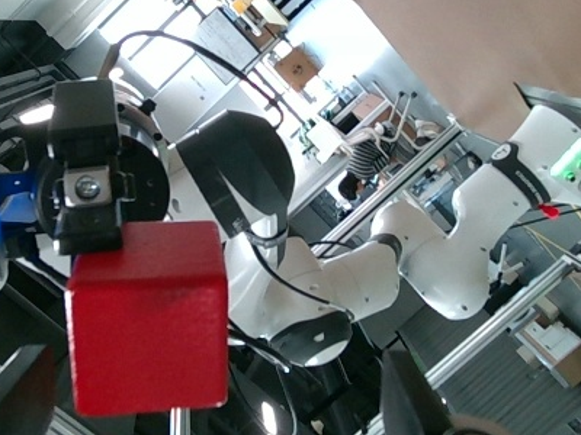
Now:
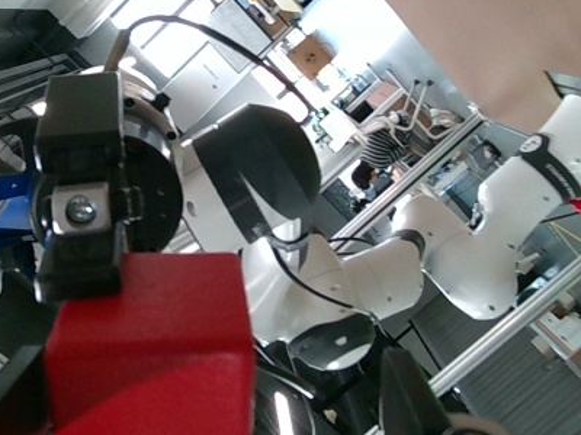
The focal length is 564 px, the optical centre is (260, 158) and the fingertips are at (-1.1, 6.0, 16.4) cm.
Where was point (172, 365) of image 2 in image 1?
[164, 297]
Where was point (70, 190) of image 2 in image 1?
[78, 172]
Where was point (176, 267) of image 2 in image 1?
[166, 231]
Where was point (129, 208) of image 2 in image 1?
[126, 189]
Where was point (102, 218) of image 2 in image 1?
[105, 194]
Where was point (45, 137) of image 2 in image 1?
[56, 130]
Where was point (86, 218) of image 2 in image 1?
[92, 193]
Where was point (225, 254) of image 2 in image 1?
[205, 222]
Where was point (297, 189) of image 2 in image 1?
[272, 187]
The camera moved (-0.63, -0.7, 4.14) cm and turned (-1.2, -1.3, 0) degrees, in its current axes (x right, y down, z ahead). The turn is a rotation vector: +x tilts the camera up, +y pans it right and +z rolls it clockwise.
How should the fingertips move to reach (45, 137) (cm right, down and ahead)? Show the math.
Same point in image 1: (56, 130)
Lens distortion: small
Corrected for the turn = (56, 130) rotated by (1.2, 1.3, 0) degrees = (70, 118)
Parallax in x = 70 - 45 = 25 px
Pixels from centre = 70 - 260 = -190 px
Depth = (focal length × move right - pixels from centre × move ahead) / parallax = (564 × (-0.63) - (-190) × 4.14) / 25 = (-355.32 - (-786.6)) / 25 = 431.28 / 25 = 17.3 cm
Right of the camera = (x - centre x) × depth / focal length = (45 - 260) × 17.3 / 564 = -6.6 cm
Down from the camera = (y - centre y) × depth / focal length = (137 - 158) × 17.3 / 564 = -0.6 cm
From the fingertips = (right, down, depth) - fingertips = (-6.6, -0.6, 17.3) - (-1.1, 6.0, 16.4) = (-5.5, -6.6, 0.9) cm
Between the fingers? no
